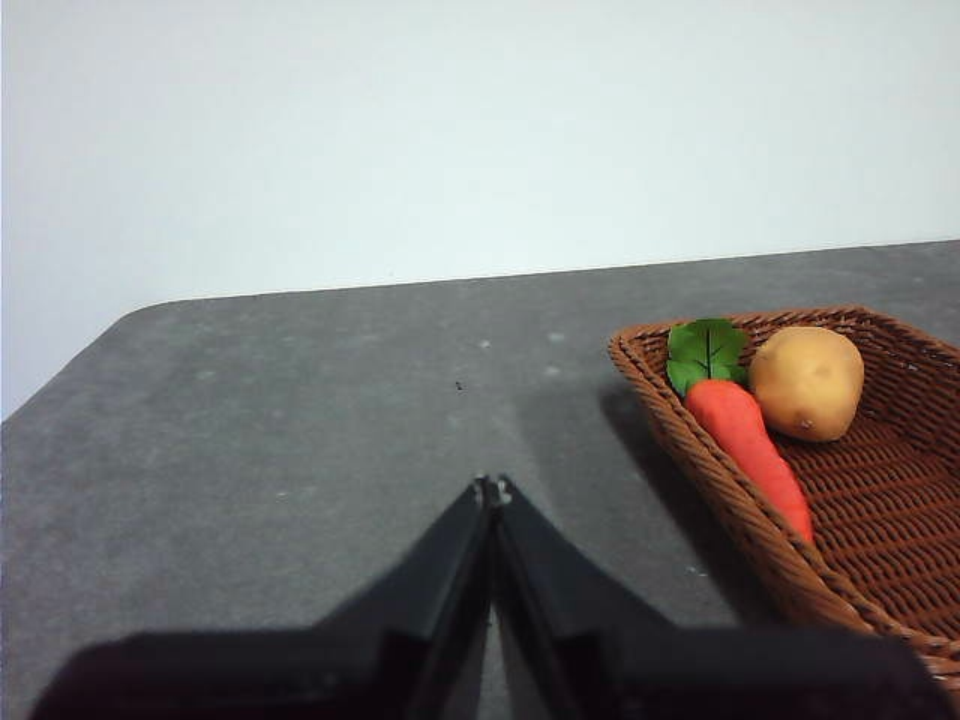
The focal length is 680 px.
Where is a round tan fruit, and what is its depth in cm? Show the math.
Position in the image: (807, 368)
Opposite edges: (806, 327), (806, 438)
Apparent span = 438 - 327 = 111 px
Real span: about 6.8 cm
Depth = focal length * real span / apparent span = 680 * 6.8 / 111 = 41.7 cm
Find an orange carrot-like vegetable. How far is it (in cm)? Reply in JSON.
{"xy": [722, 405], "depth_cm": 38.0}
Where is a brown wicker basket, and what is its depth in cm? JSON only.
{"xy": [881, 486], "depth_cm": 36.3}
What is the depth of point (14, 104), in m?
0.641
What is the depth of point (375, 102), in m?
0.684
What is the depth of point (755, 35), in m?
0.708
